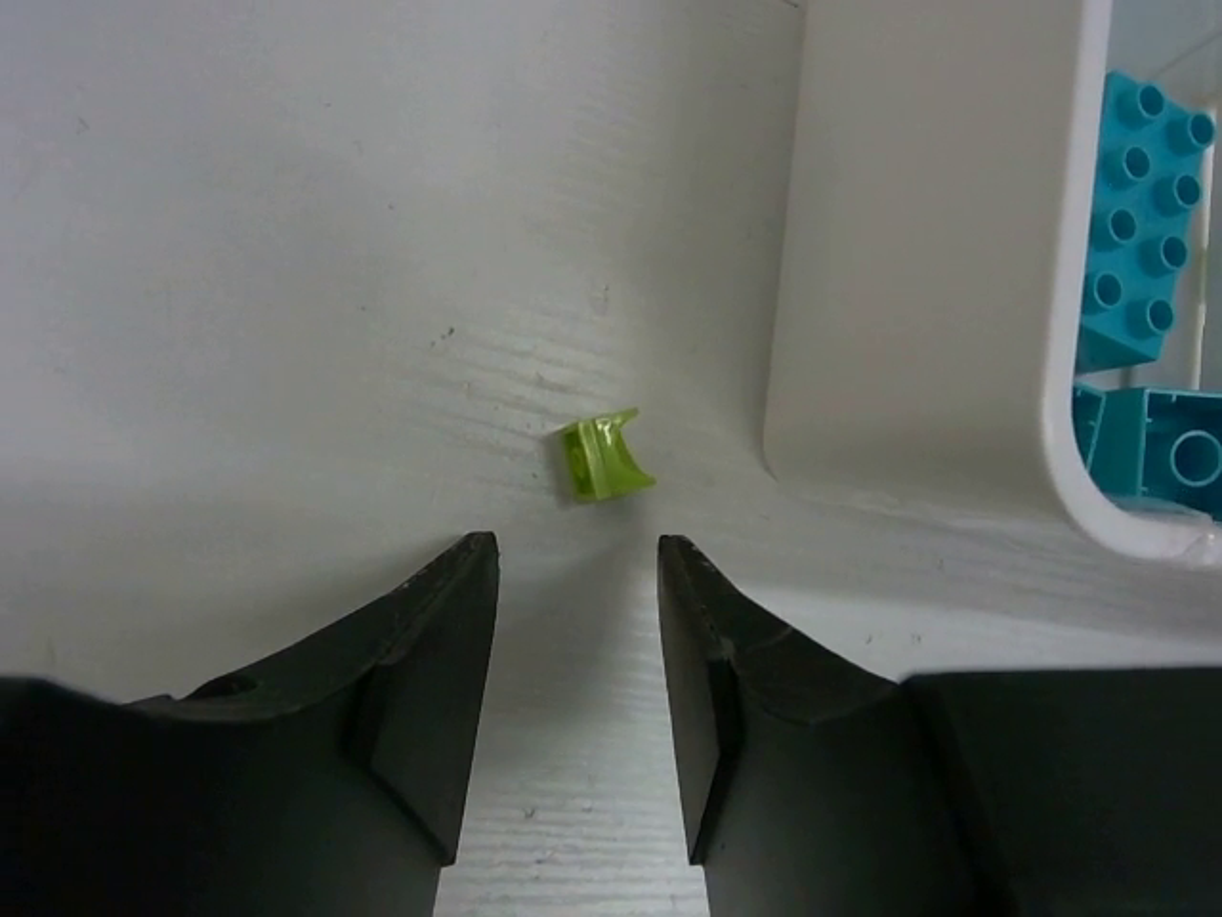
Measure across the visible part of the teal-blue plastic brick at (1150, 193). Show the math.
Real span ≈ 6.4 cm
Edges: (1132, 363), (1161, 92)
Apparent span = √((1161 - 1132)² + (363 - 92)²) = 273 px
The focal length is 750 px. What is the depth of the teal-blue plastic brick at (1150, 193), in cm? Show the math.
Distance from the camera = focal length · real span / apparent span = 750 · 6.4 / 273 = 17.6 cm
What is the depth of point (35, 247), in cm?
13.4
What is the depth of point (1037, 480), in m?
0.082
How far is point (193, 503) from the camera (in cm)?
14.0
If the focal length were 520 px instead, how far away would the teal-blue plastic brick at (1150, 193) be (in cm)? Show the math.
Distance from the camera = focal length · real span / apparent span = 520 · 6.4 / 273 = 12.2 cm
